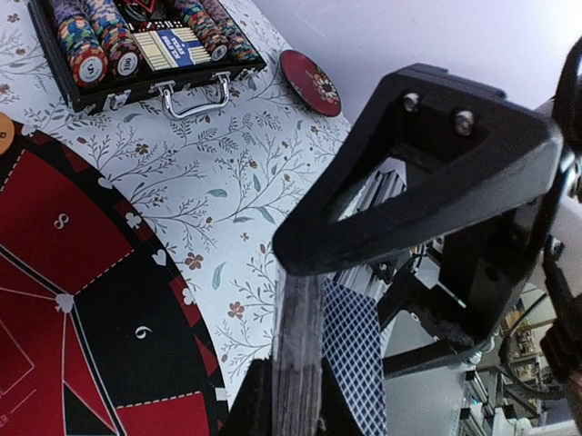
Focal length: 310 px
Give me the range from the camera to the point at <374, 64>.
about 595 mm
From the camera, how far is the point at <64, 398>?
about 154 mm
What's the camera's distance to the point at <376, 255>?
about 74 mm
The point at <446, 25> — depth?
about 480 mm
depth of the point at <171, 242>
about 269 mm
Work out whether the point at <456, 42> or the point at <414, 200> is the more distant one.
the point at <456, 42>
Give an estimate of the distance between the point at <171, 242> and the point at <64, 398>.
about 165 mm
